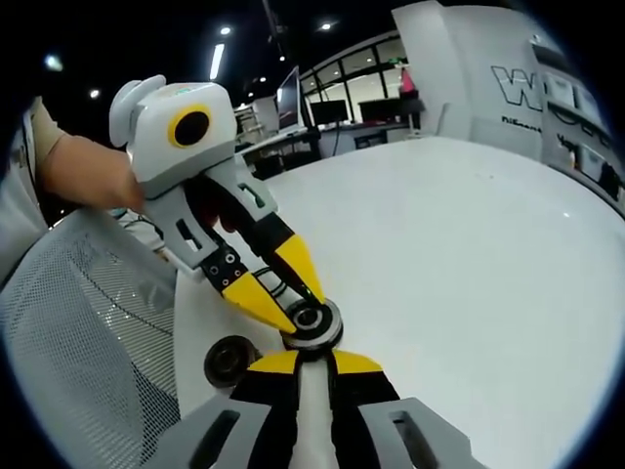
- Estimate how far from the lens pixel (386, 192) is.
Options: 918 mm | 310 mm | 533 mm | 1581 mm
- 310 mm
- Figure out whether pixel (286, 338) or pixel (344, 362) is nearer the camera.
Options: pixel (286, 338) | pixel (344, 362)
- pixel (344, 362)
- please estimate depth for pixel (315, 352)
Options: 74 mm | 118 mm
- 118 mm
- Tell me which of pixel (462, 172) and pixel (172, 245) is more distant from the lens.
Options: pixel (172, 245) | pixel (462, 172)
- pixel (462, 172)
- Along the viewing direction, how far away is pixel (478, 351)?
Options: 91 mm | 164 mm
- 91 mm
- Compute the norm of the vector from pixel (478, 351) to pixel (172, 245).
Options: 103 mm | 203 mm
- 203 mm
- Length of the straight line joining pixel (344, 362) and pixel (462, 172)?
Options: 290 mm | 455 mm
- 455 mm
